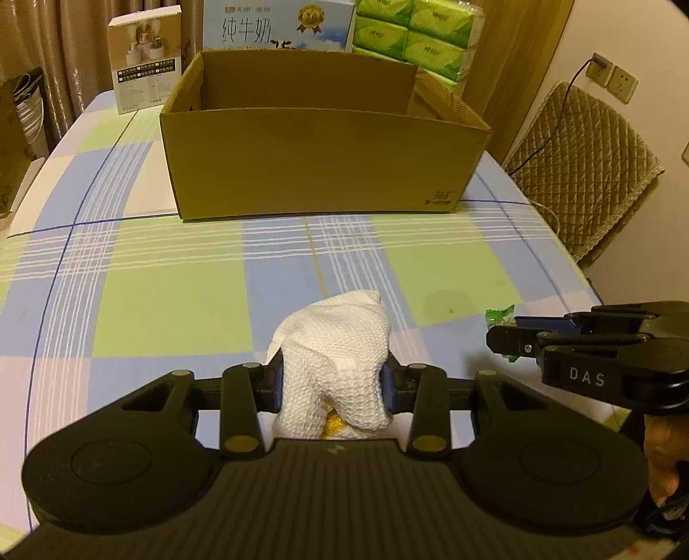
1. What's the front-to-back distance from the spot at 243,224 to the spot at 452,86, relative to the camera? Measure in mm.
227
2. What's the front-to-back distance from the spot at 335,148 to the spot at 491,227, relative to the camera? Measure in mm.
113
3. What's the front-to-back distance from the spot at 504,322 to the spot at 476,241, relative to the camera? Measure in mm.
175
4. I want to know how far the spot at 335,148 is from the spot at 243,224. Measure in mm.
126
